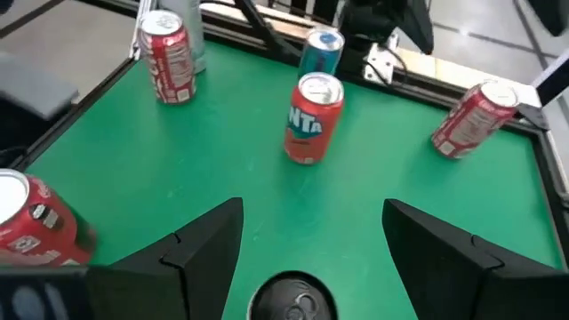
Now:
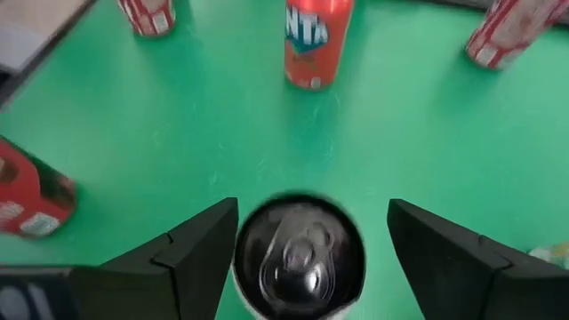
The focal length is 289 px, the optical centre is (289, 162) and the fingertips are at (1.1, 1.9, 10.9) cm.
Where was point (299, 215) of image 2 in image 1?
[293, 287]
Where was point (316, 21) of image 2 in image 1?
[314, 119]
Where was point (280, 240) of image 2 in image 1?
[280, 307]
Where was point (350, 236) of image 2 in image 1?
[329, 306]
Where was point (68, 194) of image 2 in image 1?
[91, 241]
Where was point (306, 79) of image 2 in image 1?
[301, 157]
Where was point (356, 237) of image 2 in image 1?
[333, 308]
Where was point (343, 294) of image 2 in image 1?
out of view
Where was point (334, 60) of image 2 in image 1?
[325, 146]
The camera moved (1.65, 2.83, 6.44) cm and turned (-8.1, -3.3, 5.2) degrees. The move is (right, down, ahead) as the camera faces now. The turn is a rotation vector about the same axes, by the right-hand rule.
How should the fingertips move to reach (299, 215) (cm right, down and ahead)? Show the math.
In image 1: (293, 287)
Lens distortion: small
Without the rotation = (293, 287) rotated by (8.1, 3.3, -5.2) degrees = (318, 240)
Shift in y = 240 − 215 = 25 px
Pixels from centre = 240 − 162 = 78 px
Depth = (focal length × move down − pixels from centre × move ahead) / shift = (289 × 2.83 − 78 × 6.44) / 25 = (817.87 − 502.32) / 25 = 315.55 / 25 = 12.6 cm
Right of the camera = (x − centre x) × depth / focal length = (299 − 289) × 12.6 / 289 = 0.4 cm
Down from the camera = (y − centre y) × depth / focal length = (215 − 162) × 12.6 / 289 = 2.3 cm
Offset = (right, down, depth) − fingertips = (0.4, 2.3, 12.6) − (1.1, 1.9, 10.9) = (-0.7, 0.4, 1.7) cm
Between the fingers? maybe
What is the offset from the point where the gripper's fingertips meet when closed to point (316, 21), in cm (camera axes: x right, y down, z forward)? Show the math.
In image 1: (314, 119)
Lens distortion: small
Without the rotation = (314, 119) rotated by (8.1, 3.3, -5.2) degrees = (326, 73)
Shift in y = 73 − 21 = 52 px
Pixels from centre = 73 − 162 = -89 px
Depth = (focal length × move down − pixels from centre × move ahead) / shift = (289 × 2.83 − (-89) × 6.44) / 52 = (817.87 − (-573.16)) / 52 = 1391.03 / 52 = 26.8 cm
Right of the camera = (x − centre x) × depth / focal length = (316 − 289) × 26.8 / 289 = 2.5 cm
Down from the camera = (y − centre y) × depth / focal length = (21 − 162) × 26.8 / 289 = -13.1 cm
Offset = (right, down, depth) − fingertips = (2.5, -13.1, 26.8) − (1.1, 1.9, 10.9) = (1.4, -15.0, 15.9) cm
Between the fingers? no
